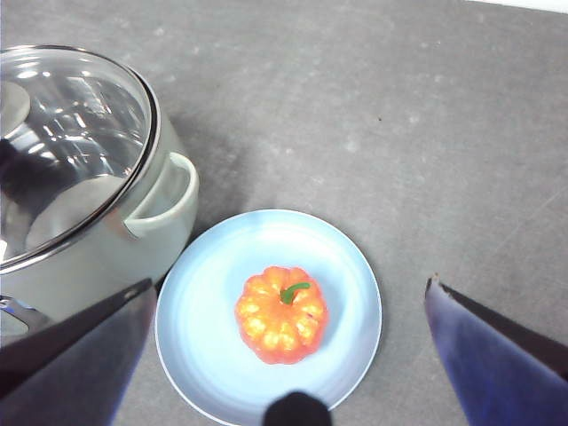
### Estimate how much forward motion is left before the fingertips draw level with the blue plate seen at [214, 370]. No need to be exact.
About 16 cm, forward only.

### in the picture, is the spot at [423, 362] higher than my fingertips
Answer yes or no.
No.

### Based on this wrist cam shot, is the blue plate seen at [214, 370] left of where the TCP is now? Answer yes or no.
yes

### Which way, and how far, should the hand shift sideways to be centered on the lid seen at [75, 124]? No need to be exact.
Approximately 22 cm to the left.

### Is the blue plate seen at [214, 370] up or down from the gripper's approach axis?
It's down in the gripper's frame.

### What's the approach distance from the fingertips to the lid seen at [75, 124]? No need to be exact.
It's 31 cm.

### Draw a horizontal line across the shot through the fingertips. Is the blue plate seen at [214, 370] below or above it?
In the shot, the blue plate seen at [214, 370] is below the fingertips.

